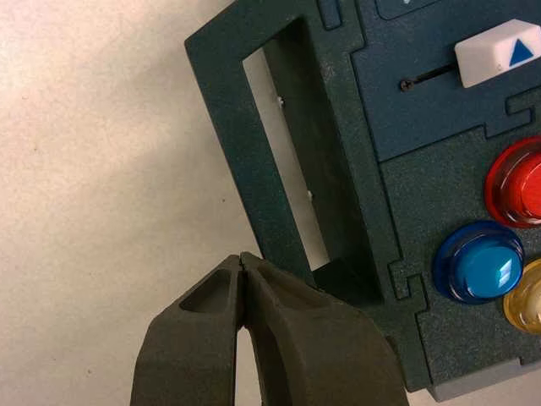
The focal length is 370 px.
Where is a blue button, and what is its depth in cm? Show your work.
Position in the image: (481, 261)
Opposite edges: (433, 262), (523, 262)
Span in pixels = 523 − 433 = 90 px
True span ≈ 3.0 cm
Depth = focal length × true span / span in pixels = 370 × 3.0 / 90 = 12.3 cm
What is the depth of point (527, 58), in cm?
10.5
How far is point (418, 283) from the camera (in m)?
0.134
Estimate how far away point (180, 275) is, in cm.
22.4
